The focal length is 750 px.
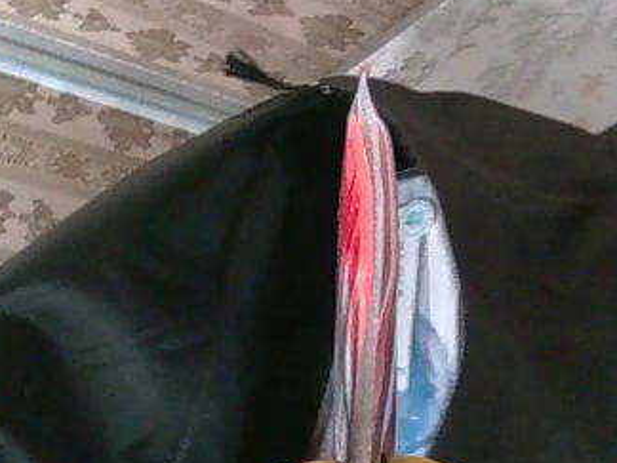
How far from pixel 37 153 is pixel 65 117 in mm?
55

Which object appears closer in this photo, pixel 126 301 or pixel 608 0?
pixel 126 301

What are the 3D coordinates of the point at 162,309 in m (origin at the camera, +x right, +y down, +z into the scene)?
(-0.059, 0.032, 0.309)

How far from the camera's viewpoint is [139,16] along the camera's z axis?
0.777m

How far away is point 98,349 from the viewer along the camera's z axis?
295 millimetres

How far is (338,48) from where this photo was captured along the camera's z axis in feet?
2.619

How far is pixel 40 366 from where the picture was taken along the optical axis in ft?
0.933

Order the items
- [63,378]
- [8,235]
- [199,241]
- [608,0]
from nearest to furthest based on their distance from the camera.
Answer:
1. [63,378]
2. [199,241]
3. [608,0]
4. [8,235]

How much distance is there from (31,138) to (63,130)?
37mm

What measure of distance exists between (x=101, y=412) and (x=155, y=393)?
2.2 centimetres

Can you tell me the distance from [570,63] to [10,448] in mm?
398

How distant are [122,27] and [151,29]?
0.031m

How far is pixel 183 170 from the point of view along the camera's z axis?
1.040ft

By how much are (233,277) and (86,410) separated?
80 millimetres

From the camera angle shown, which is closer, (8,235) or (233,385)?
(233,385)

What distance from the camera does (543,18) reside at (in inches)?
20.31

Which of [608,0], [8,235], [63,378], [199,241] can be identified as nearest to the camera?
[63,378]

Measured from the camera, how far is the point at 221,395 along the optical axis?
320 millimetres

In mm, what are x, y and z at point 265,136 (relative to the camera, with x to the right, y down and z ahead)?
(-19, -43, 339)

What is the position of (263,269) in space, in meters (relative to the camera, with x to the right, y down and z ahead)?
(-0.020, 0.017, 0.334)

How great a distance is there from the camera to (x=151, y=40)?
81.9 centimetres

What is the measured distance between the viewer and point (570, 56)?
48.4 cm
